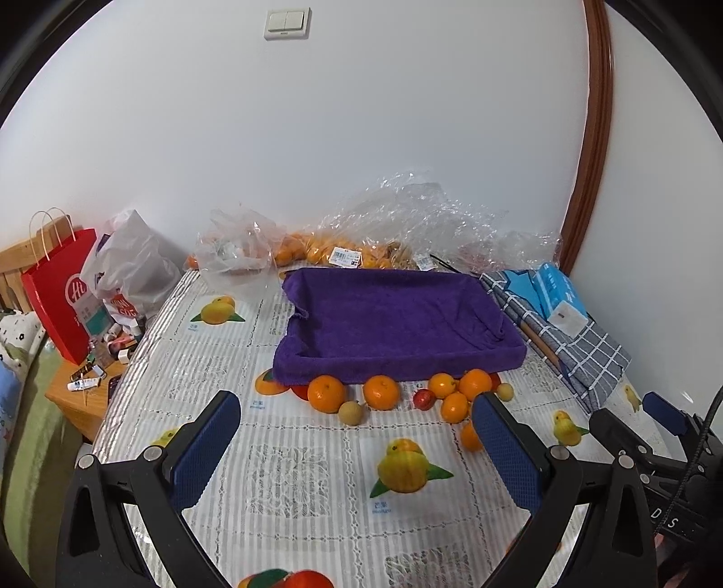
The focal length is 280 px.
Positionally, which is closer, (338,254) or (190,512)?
(190,512)

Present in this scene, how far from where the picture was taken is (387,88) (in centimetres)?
42.4

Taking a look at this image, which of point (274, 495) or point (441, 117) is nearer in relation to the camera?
point (274, 495)

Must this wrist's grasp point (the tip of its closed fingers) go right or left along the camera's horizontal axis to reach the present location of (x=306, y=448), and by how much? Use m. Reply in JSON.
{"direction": "left", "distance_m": 0.051}

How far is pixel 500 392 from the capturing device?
32.1 centimetres

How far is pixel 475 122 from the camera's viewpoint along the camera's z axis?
0.47m

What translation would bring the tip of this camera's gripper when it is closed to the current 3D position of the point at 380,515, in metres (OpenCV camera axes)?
(0.022, 0.148, 0.073)

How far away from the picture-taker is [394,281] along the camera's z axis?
0.49 meters

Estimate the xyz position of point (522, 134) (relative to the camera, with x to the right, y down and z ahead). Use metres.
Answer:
(0.403, -0.436, 0.479)

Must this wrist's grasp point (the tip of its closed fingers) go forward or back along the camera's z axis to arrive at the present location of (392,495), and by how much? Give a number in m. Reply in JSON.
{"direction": "forward", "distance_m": 0.090}

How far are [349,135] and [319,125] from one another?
0.06m

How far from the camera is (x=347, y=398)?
0.31m

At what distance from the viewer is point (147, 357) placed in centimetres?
30.9

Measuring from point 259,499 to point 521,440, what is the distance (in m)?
0.23

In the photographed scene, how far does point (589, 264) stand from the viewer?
579 mm

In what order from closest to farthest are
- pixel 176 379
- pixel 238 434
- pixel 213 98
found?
pixel 238 434 < pixel 176 379 < pixel 213 98

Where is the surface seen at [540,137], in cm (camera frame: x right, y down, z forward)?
(46.4, -44.5, 47.7)

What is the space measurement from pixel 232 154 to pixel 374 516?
2.135 ft

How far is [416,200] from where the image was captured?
561mm

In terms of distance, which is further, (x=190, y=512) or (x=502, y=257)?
(x=502, y=257)

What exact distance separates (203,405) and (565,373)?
1.676ft

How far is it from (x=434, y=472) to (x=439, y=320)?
0.829 feet

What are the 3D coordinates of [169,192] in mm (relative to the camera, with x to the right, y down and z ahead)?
(-438, -286, 495)

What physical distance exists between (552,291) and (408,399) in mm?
370

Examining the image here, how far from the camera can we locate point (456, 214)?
577mm

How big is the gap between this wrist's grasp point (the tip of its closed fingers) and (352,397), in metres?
0.20

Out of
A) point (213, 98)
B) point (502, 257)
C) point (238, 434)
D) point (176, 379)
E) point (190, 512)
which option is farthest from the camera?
point (502, 257)
